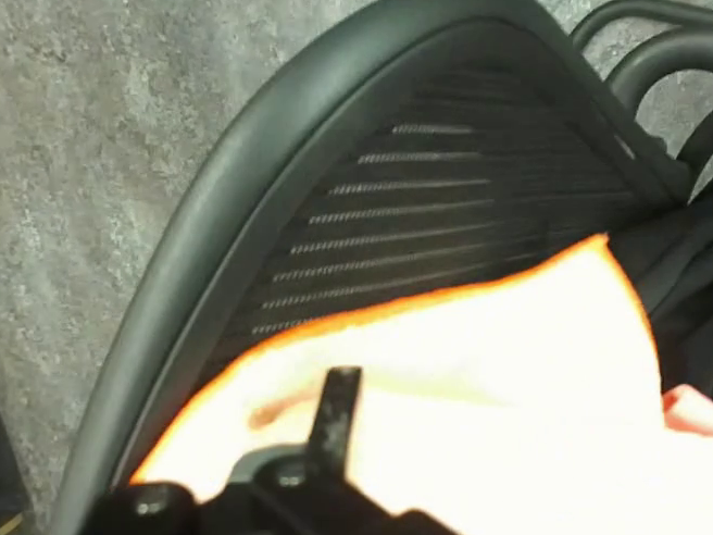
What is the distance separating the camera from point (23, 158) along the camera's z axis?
149.1cm

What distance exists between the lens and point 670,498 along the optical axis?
240mm

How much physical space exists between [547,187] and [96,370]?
138.1 centimetres

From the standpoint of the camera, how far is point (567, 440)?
0.831 ft

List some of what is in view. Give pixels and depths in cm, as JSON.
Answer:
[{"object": "towel", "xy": [525, 481], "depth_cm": 24.3}]

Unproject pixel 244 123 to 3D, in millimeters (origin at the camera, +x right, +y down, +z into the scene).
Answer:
(-30, -39, 221)

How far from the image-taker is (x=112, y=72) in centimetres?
136.8

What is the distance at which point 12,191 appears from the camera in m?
1.524

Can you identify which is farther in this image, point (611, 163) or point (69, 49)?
point (69, 49)

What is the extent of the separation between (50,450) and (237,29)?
0.970 meters

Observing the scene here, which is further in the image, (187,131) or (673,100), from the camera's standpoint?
(187,131)

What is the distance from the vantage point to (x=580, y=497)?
24.0cm

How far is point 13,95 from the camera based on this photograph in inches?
57.46

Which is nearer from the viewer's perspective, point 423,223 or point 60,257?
point 423,223

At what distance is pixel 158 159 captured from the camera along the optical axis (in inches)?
54.46

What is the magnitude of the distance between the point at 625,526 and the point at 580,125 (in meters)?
0.173

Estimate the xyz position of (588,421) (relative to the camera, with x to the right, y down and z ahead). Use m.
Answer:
(0.080, 0.053, 0.267)

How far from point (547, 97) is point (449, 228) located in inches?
2.50
